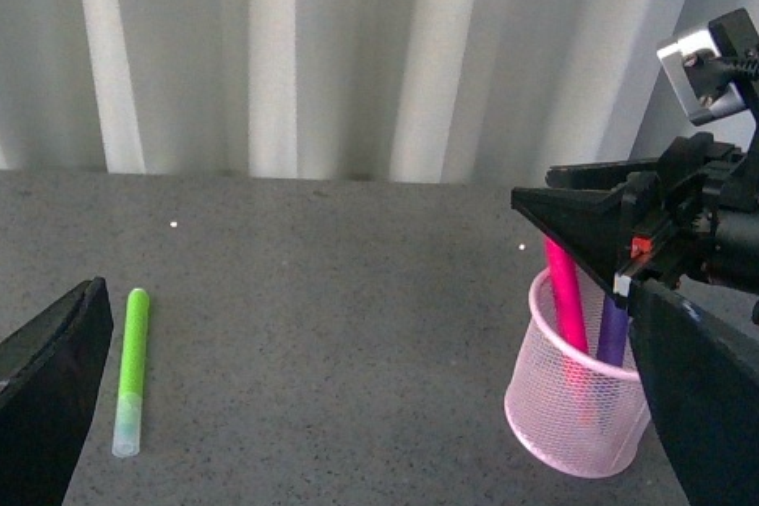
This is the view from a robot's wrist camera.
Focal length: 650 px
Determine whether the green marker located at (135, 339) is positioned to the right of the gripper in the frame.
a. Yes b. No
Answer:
b.
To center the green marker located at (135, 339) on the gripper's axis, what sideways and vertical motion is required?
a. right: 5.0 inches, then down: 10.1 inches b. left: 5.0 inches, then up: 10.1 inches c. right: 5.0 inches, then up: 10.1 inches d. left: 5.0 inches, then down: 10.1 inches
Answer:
d.
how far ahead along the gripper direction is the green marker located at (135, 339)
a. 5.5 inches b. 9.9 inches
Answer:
b.
